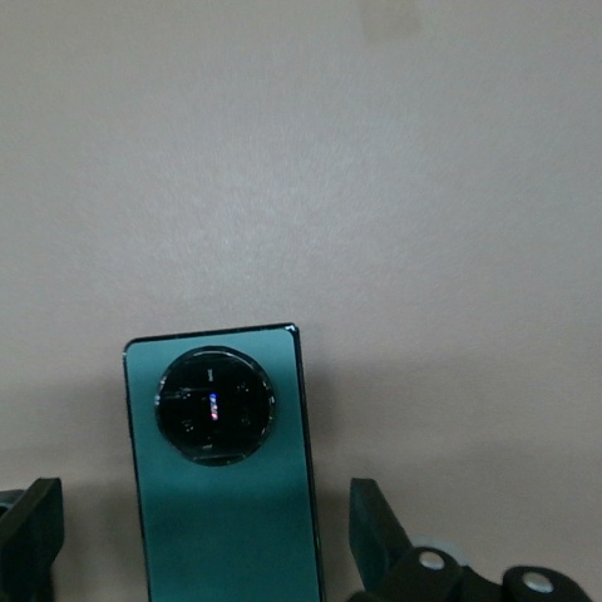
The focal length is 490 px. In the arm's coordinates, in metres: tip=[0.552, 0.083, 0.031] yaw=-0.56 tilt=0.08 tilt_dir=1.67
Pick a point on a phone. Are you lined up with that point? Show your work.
Phone: pixel (215, 398)
Going straight down, the gripper lands at: (210, 478)
Gap right in the image ≈ 0.002 m
Gap up in the image ≈ 0.031 m
Image right, in the arm's axes = (cos(yaw), sin(yaw)) = (cos(-0.56), sin(-0.56)) = (0.847, -0.531)
Image up, in the arm's axes = (-sin(yaw), cos(yaw)) = (0.531, 0.847)
Move = gap right * image right + gap up * image up = 0.002 * (0.847, -0.531) + 0.031 * (0.531, 0.847) = (0.018, 0.025) m
New position = tip + move = (0.552, 0.083) + (0.018, 0.025) = (0.570, 0.108) m
Distance to move = sqrt(0.018^2 + 0.025^2) = 0.031 m
Lined up (within 0.02 m)? 0.031 >= 0.02, so no
